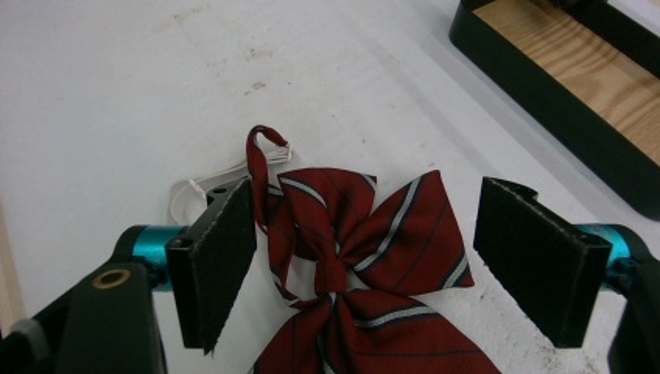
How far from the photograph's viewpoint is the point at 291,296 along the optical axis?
16.4 cm

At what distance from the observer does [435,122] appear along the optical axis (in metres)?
0.227

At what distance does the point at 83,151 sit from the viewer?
203mm

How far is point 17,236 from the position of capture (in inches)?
7.00

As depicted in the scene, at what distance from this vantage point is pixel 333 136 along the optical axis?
217mm

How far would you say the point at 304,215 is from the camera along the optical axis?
0.171 m

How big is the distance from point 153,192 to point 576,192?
9.96 inches

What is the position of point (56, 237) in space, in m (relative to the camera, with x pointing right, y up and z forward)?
(-0.145, -0.027, 0.178)

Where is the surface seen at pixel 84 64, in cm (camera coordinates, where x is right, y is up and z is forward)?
(-17.2, 8.5, 23.5)

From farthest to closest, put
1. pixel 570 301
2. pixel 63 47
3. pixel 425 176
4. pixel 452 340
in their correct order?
pixel 63 47
pixel 425 176
pixel 452 340
pixel 570 301

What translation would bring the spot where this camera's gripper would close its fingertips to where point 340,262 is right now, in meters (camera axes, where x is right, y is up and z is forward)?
(-0.004, -0.030, 0.051)

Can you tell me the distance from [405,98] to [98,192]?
0.199 meters

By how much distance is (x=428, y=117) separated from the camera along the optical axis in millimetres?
228

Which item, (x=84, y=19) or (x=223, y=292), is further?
(x=84, y=19)

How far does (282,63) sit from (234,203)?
183mm

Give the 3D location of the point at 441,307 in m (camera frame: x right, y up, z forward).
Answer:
(0.056, -0.062, 0.172)

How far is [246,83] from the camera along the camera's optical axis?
23.4cm

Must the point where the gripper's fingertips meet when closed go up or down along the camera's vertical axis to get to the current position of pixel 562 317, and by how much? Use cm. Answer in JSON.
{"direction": "down", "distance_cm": 2.2}

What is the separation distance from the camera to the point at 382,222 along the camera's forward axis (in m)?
0.175

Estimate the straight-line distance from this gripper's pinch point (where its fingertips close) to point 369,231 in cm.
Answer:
6.6

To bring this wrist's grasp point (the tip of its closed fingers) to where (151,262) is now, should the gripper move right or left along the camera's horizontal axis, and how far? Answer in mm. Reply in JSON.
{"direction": "left", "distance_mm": 46}

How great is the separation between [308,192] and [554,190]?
15.2 cm

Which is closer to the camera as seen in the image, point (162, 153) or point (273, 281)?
point (273, 281)

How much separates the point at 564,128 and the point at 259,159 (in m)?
0.194

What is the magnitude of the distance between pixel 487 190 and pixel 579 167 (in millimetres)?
153

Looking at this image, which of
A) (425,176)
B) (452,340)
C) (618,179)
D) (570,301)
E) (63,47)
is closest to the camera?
(570,301)

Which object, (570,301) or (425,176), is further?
(425,176)
